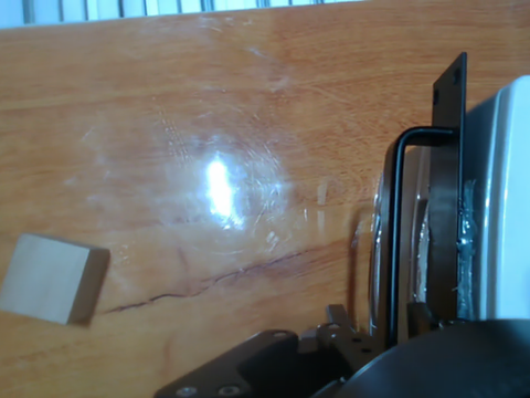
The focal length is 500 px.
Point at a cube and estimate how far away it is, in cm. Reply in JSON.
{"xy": [57, 269], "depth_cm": 32.1}
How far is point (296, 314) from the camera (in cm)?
38.4
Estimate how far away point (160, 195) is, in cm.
38.3
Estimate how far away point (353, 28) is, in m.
0.413
